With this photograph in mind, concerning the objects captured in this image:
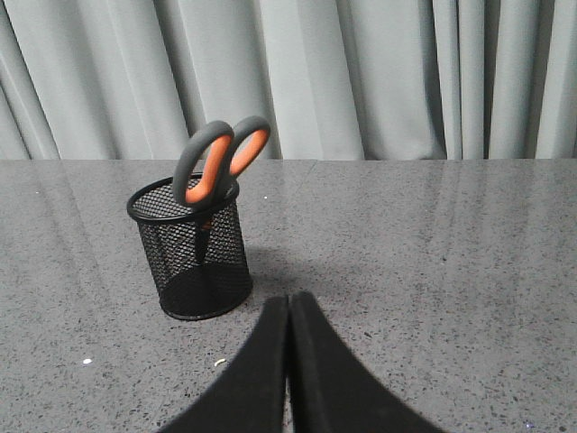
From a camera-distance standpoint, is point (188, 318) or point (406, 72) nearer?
point (188, 318)

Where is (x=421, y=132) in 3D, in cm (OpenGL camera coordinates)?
(18.9, 11.0, -64.7)

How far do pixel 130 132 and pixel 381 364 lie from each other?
2.081 ft

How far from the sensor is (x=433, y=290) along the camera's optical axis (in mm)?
366

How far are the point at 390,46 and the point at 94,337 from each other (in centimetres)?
50.3

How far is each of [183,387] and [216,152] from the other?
0.525 feet

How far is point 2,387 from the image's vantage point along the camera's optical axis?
31.8cm

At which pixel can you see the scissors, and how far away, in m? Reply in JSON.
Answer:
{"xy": [219, 161], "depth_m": 0.285}

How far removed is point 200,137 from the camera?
0.26m

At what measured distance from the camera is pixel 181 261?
0.34 meters

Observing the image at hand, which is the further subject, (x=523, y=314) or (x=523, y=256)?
(x=523, y=256)

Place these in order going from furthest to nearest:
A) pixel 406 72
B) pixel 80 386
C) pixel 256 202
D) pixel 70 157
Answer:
pixel 70 157, pixel 406 72, pixel 256 202, pixel 80 386

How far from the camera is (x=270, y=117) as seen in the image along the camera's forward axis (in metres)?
0.70

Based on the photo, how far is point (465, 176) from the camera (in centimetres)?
55.8

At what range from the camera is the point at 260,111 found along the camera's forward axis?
69.5 cm

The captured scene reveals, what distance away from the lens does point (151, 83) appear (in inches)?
27.25

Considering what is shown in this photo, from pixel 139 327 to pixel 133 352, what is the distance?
28 mm

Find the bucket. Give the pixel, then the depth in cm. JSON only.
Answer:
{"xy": [193, 255], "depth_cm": 34.5}

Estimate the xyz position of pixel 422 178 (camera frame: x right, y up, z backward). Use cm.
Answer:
(16.7, 3.7, -56.7)
